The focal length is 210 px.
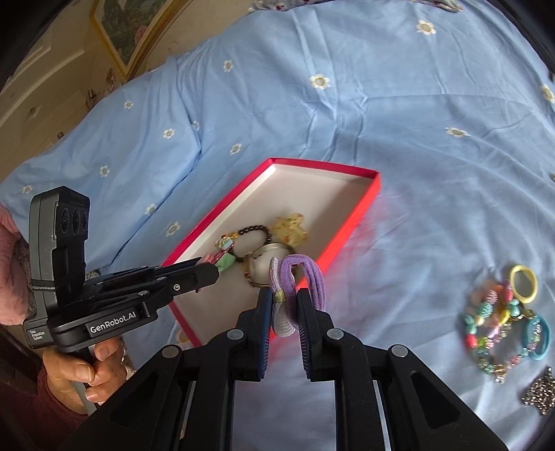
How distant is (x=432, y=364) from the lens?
0.342ft

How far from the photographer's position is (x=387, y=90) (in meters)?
0.343

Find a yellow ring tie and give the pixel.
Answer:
(523, 281)

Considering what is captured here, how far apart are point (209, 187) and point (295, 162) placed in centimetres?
28.1

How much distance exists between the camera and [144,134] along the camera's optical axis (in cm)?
65.3

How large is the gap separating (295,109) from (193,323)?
1.695ft

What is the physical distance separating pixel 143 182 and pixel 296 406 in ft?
2.548

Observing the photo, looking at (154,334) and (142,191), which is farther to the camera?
(142,191)

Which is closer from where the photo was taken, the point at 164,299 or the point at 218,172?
the point at 164,299

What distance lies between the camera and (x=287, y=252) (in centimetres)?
24.7

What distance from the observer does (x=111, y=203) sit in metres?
0.557

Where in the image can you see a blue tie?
(539, 333)

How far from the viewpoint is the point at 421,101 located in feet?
0.998

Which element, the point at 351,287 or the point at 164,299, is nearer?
the point at 164,299

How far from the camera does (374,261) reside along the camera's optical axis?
19.4 centimetres

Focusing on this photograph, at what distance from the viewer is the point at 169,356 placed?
0.197ft

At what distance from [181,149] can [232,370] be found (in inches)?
32.86

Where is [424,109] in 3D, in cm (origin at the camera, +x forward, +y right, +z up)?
(30.2, 28.9, 25.9)

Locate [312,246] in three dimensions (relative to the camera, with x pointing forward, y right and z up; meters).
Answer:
(0.239, 0.034, -0.010)

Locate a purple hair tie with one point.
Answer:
(308,272)
